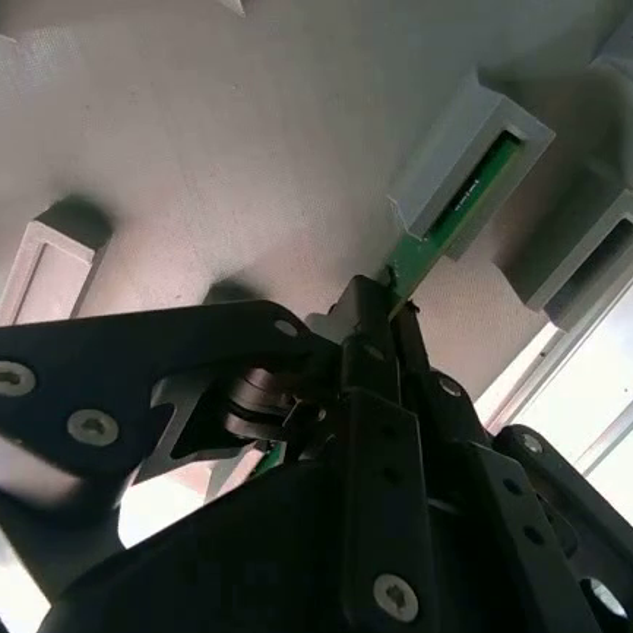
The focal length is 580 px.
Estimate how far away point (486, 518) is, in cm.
8.8
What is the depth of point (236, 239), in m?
0.157
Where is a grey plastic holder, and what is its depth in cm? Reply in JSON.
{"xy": [481, 113], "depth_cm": 12.4}
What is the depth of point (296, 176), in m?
0.149
